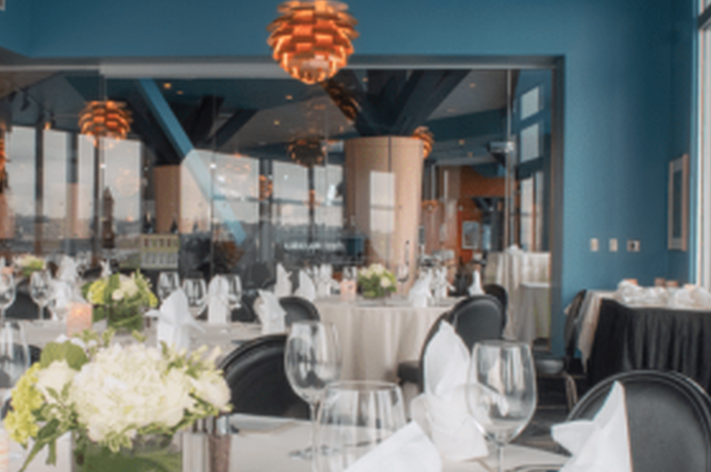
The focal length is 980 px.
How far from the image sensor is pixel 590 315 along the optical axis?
26.3ft

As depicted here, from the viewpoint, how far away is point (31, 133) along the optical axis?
9.85 m

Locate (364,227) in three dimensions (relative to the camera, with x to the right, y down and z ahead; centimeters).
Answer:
(8, -10, 992)

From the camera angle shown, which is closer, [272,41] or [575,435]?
[575,435]

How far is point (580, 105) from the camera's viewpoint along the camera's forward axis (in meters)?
9.10

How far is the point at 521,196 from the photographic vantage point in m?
9.70

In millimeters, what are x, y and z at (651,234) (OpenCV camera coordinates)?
(2633, -26, 9105)

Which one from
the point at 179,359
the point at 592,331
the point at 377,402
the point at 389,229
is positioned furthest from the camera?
the point at 389,229

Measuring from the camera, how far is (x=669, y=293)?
22.6 feet

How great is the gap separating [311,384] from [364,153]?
8.12 metres

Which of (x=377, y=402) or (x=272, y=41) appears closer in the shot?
(x=377, y=402)

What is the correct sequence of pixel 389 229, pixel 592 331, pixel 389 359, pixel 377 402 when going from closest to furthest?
pixel 377 402 < pixel 389 359 < pixel 592 331 < pixel 389 229

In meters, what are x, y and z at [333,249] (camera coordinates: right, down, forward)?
(-0.23, 0.13, 9.91)

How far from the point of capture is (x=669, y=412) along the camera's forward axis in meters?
2.15

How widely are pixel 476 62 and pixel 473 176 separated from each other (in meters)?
1.13

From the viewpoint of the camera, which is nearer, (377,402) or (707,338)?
(377,402)

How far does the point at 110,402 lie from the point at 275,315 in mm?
3292

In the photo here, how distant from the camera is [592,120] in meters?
9.12

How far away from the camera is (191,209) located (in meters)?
10.0

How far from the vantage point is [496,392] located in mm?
1570

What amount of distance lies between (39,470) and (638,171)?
26.4 feet

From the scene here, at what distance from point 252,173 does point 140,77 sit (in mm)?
1510

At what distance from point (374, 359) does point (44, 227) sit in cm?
517
